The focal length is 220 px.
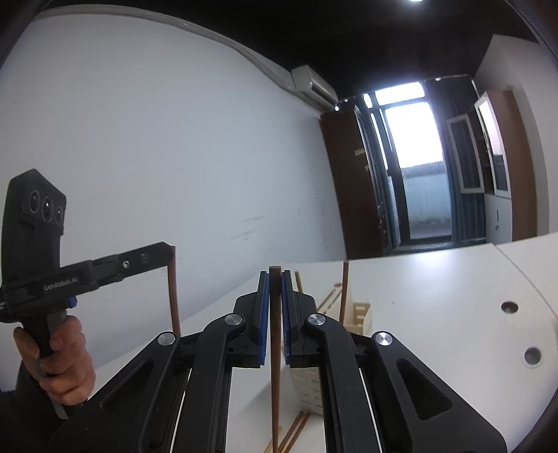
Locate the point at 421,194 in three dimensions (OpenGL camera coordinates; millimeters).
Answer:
(2076, 497, -2627)

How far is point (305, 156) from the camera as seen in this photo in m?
1.786

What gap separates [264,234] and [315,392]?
1023 millimetres

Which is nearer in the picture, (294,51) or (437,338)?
(437,338)

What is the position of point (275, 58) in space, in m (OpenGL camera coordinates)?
(-0.040, 1.612, -1.564)

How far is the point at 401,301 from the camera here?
0.507 meters

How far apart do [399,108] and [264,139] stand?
8.110ft

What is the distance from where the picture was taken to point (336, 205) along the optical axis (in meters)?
2.244

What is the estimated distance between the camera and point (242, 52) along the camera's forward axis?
4.034 ft

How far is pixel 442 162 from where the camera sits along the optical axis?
7.540 ft

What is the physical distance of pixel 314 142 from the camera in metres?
2.008

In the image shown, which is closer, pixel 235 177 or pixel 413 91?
pixel 235 177

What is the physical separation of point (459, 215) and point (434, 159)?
0.872 m

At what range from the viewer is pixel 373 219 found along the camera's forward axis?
2.118 m

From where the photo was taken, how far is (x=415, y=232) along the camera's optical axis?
110.34 inches

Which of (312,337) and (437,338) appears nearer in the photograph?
(312,337)

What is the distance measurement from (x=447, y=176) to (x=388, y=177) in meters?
0.906

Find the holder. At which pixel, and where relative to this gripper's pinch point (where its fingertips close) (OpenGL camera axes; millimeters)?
(359,319), offset (144, -129, -218)
